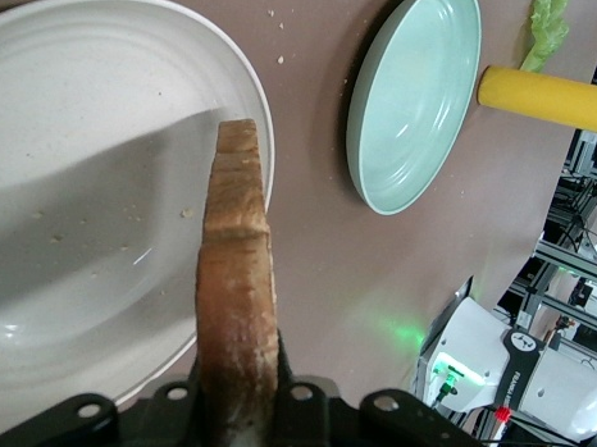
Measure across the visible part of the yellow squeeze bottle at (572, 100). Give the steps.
Real span ≈ 4.9 cm
Endpoints: (567, 126), (576, 82)
Span in the image = √((576 - 567)² + (126 - 82)²) = 45 px
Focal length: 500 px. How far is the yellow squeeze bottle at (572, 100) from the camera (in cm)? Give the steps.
Depth = focal length · real span / span in the image = 500 · 4.9 / 45 = 54.4 cm
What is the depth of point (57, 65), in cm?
19.3
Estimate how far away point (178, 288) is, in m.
0.28
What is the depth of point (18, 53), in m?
0.18
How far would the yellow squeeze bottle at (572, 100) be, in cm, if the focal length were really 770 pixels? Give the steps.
Depth = focal length · real span / span in the image = 770 · 4.9 / 45 = 83.8 cm
